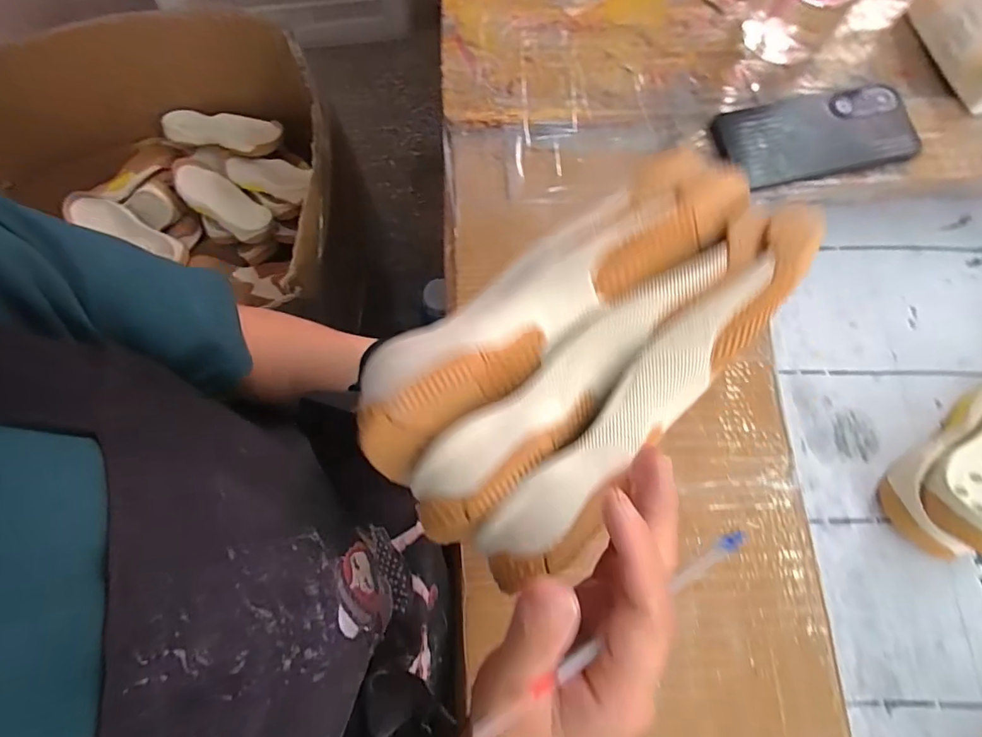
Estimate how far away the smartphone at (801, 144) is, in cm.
43.7
